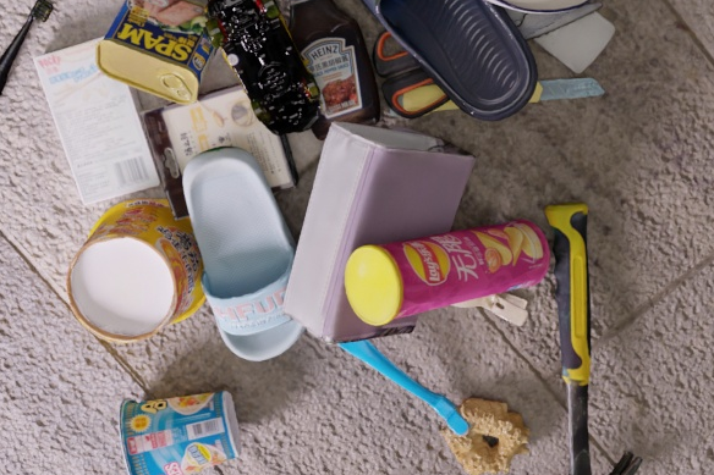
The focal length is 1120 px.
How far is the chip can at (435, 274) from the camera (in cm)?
105.1
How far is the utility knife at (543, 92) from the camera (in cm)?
110.2
